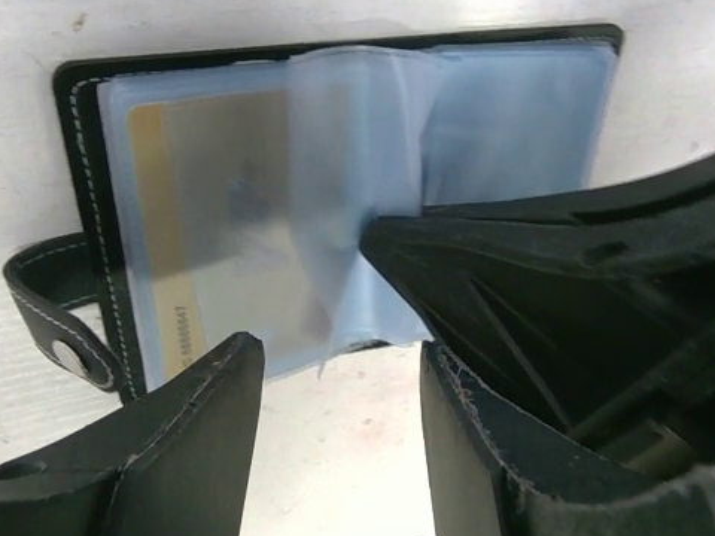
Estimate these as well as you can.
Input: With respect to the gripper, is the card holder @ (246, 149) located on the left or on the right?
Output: Left
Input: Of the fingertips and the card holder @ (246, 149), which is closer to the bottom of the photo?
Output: The fingertips
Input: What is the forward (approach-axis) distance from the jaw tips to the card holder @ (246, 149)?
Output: ~43mm
